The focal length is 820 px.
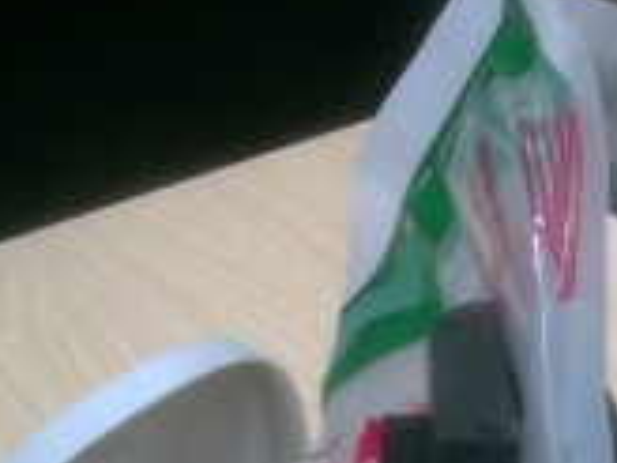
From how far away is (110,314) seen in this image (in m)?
0.461

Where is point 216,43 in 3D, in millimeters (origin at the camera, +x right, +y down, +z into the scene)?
(-94, -198, 914)

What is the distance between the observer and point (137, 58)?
87.2cm

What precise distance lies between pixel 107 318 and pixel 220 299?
0.198 ft

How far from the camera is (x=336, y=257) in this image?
0.497 m

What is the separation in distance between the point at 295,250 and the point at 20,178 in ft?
1.483

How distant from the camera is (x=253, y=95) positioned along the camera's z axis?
0.969m

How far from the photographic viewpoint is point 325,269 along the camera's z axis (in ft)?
1.610

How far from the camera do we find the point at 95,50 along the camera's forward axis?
0.845 metres

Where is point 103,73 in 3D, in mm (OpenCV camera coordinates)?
(-198, -153, 861)

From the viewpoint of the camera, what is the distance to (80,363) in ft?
1.413

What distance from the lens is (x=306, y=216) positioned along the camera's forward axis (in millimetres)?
536

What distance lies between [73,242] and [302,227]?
13.8 centimetres

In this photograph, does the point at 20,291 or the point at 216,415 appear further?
the point at 20,291

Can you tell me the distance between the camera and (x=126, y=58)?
86.6 centimetres

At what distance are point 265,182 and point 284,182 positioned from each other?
13mm

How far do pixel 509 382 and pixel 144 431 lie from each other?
9.1cm

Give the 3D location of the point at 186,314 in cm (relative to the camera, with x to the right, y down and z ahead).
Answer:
(-6.5, 4.6, 46.0)

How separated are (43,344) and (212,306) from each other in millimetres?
88
